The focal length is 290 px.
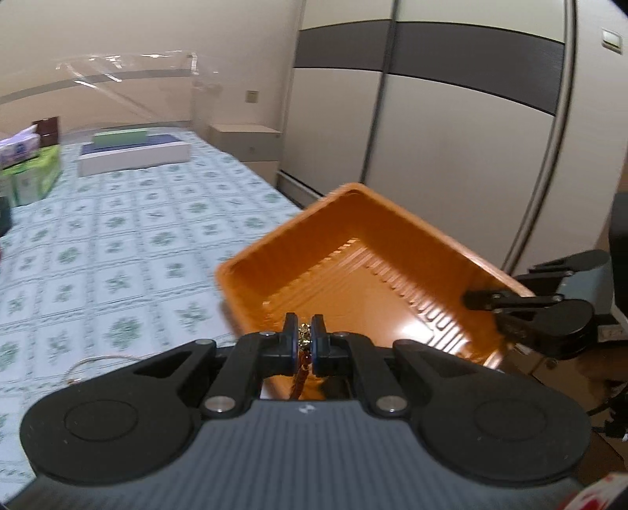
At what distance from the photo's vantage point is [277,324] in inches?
12.85

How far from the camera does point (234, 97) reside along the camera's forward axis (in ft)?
5.884

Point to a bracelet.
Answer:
[303, 353]

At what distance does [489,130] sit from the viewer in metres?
0.916

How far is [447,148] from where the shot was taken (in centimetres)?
110.0

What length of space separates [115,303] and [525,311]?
418 millimetres

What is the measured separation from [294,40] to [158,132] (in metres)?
1.216

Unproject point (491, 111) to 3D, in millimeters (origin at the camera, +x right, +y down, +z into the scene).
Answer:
(718, -537, 882)

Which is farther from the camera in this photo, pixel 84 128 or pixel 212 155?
pixel 84 128

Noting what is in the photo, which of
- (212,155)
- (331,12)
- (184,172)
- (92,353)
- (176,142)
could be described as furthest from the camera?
(331,12)

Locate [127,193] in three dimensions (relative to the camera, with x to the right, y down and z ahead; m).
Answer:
(-0.418, -0.130, 0.582)

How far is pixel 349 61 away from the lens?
1399 millimetres

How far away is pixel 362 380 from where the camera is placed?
0.230ft

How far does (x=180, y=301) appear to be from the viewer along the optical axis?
1.091ft

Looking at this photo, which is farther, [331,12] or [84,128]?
[331,12]

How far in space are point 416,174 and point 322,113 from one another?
0.773 m

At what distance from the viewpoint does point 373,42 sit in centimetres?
123.8

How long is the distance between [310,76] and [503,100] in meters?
1.279
